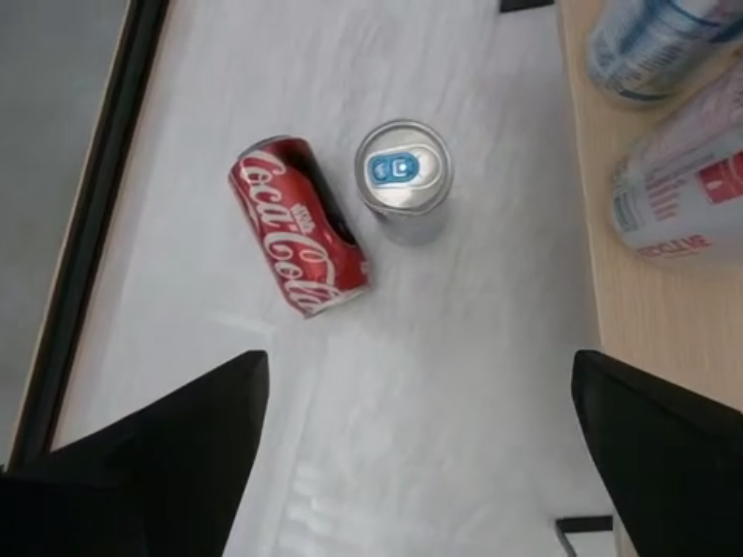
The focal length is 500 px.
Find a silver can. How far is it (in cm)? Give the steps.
Position in the image: (404, 170)
Edges: (356, 181), (451, 181)
Size in pixels = 451 - 356 = 95 px
True size: about 4.9 cm
Distance from the camera = focal length * true size / size in pixels = 500 * 4.9 / 95 = 25.8 cm
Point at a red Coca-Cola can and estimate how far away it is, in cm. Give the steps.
Position in the image: (311, 249)
Edges: (257, 143), (338, 303)
Size in pixels = sqrt((338 - 257)^2 + (303 - 143)^2) = 179 px
True size: about 12.2 cm
Distance from the camera = focal length * true size / size in pixels = 500 * 12.2 / 179 = 34.1 cm
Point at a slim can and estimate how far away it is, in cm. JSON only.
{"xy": [655, 37], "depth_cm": 18.0}
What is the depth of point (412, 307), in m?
0.392
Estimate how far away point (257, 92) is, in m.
0.408
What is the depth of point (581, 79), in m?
0.237
